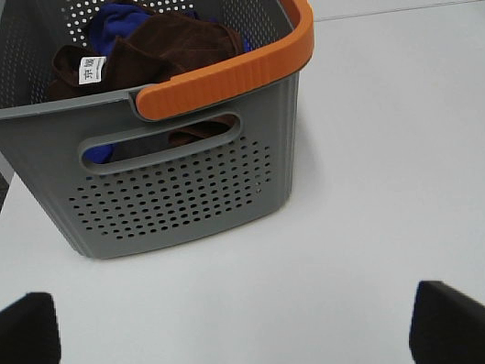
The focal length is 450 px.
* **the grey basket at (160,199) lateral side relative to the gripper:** Left.
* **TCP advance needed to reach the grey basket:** 10.1 in.
